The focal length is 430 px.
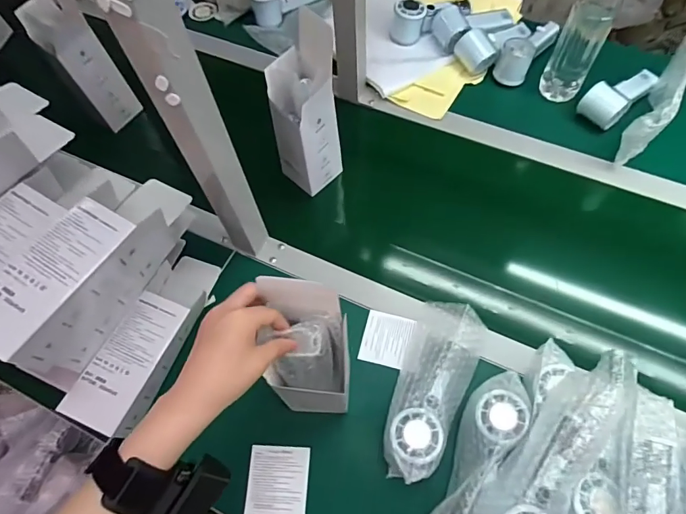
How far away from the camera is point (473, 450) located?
0.491 metres

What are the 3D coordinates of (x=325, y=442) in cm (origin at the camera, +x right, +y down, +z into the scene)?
(-2.1, 22.9, 53.1)

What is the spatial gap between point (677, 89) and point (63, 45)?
0.880 meters

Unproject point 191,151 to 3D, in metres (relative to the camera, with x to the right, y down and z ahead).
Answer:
(-0.157, -0.110, 0.457)

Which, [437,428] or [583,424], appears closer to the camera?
[583,424]

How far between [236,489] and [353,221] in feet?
2.361

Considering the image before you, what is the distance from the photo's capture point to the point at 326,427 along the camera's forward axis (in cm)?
53.7

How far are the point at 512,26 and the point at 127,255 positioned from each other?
765 millimetres

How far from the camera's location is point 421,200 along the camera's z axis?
45.59 inches

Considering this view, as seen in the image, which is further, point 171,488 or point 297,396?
point 297,396

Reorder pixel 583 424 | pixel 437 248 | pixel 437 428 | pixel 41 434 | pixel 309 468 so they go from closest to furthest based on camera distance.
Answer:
pixel 583 424
pixel 437 428
pixel 309 468
pixel 41 434
pixel 437 248

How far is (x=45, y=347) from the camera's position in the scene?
41.4cm

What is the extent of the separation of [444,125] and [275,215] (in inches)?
12.92

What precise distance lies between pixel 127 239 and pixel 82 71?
0.396 metres

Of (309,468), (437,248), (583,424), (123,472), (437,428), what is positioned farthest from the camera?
(437,248)

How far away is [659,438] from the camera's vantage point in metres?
0.407

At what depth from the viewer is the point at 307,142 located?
590mm

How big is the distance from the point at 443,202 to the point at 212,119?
806 mm

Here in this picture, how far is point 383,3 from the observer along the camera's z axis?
85.8 cm

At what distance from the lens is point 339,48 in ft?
2.278

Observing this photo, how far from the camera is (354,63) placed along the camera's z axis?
27.75 inches

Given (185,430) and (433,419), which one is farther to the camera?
(433,419)

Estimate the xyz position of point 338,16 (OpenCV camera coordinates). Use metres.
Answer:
(-0.006, -0.352, 0.640)
